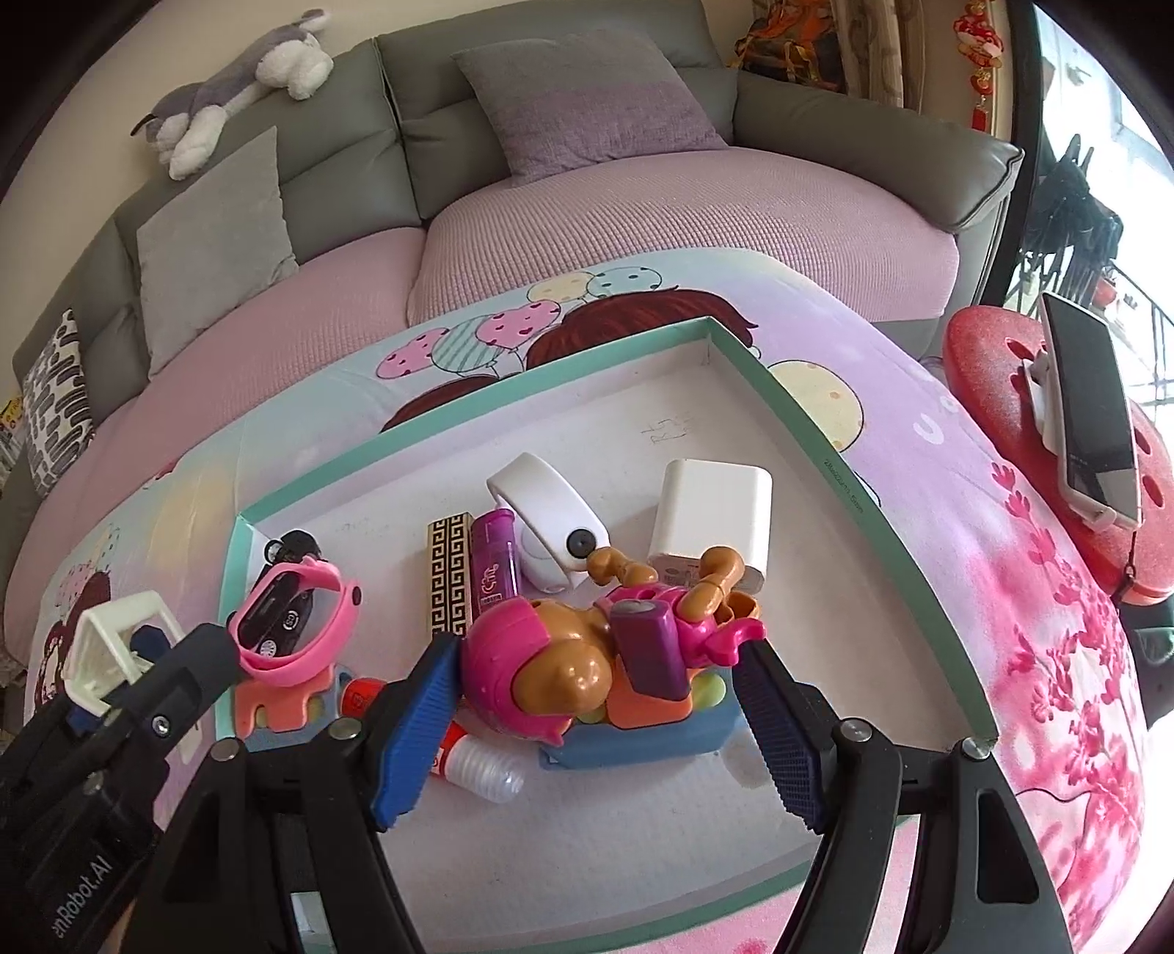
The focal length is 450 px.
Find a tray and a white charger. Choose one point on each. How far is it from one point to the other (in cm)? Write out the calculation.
Tray: at (605, 859), depth ≈ 12.1 cm
White charger: at (711, 501), depth ≈ 15.7 cm
Gap in the image plane ≈ 12.7 cm
Depth gap = 15.7 - 12.1 = 3.6 cm
Total distance = √(gap in the image plane² + depth gap²) = √(12.7² + 3.6²) = 13.2 cm
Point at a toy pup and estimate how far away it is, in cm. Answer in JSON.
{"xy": [540, 664], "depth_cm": 9.5}
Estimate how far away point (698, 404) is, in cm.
22.0
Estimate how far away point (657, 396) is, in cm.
22.7
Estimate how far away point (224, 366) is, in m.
0.42
